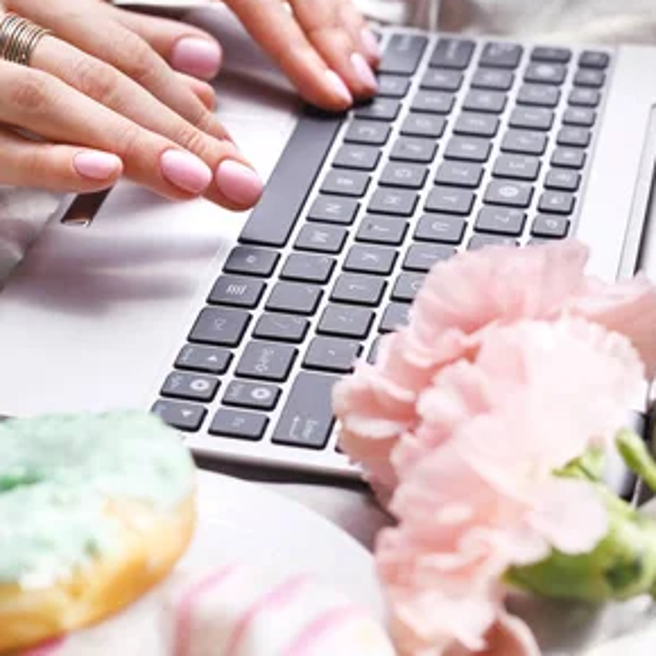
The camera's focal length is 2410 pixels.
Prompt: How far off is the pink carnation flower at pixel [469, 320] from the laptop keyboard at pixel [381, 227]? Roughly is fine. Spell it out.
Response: two hundred eleven millimetres

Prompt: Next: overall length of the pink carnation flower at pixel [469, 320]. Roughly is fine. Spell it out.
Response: ninety-five millimetres

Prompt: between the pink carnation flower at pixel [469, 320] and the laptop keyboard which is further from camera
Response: the laptop keyboard

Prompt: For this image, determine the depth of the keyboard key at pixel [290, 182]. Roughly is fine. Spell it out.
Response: nine hundred eighteen millimetres

